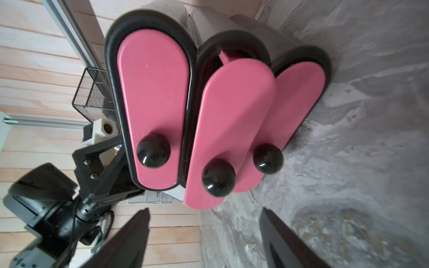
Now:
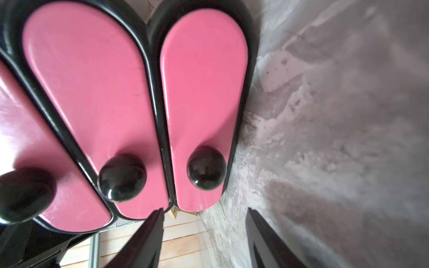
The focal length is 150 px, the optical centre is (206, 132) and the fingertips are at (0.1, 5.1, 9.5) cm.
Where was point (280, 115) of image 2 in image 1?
[338, 122]
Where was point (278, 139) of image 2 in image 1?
[332, 138]
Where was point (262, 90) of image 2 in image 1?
[323, 105]
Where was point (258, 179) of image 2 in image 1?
[306, 165]
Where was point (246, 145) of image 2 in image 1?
[296, 141]
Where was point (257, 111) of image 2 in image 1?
[315, 118]
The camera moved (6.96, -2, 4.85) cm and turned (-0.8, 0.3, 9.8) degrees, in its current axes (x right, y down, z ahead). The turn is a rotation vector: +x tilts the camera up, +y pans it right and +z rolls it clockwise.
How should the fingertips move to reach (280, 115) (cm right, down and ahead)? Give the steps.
In image 1: (338, 122)
Lens distortion: small
Without the rotation = (338, 122) rotated by (0.8, -0.3, -9.8) degrees = (333, 98)
Shift in x = 333 − 280 = 53 px
Pixels from centre = 333 − 206 = 127 px
Depth = (focal length × move right − pixels from centre × move ahead) / shift = (150 × 6.96 − 127 × 4.85) / 53 = (1044 − 615.95) / 53 = 428.05 / 53 = 8.1 cm
Right of the camera = (x − centre x) × depth / focal length = (280 − 206) × 8.1 / 150 = 4.0 cm
Down from the camera = (y − centre y) × depth / focal length = (115 − 132) × 8.1 / 150 = -0.9 cm
From the fingertips = (right, down, depth) − fingertips = (4.0, -0.9, 8.1) − (0.1, 5.1, 9.5) = (3.9, -6.0, -1.4) cm
Is that point where the fingertips would close? no
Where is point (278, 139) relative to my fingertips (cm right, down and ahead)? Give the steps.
In image 1: (332, 138)
Lens distortion: small
Without the rotation = (332, 138) rotated by (0.8, -0.3, -9.8) degrees = (330, 115)
Shift in x = 330 − 278 = 52 px
Pixels from centre = 330 − 206 = 124 px
Depth = (focal length × move right − pixels from centre × move ahead) / shift = (150 × 6.96 − 124 × 4.85) / 52 = (1044 − 601.4) / 52 = 442.6 / 52 = 8.5 cm
Right of the camera = (x − centre x) × depth / focal length = (278 − 206) × 8.5 / 150 = 4.1 cm
Down from the camera = (y − centre y) × depth / focal length = (139 − 132) × 8.5 / 150 = 0.4 cm
From the fingertips = (right, down, depth) − fingertips = (4.1, 0.4, 8.5) − (0.1, 5.1, 9.5) = (4.0, -4.7, -1.0) cm
Is that point where the fingertips would close? no
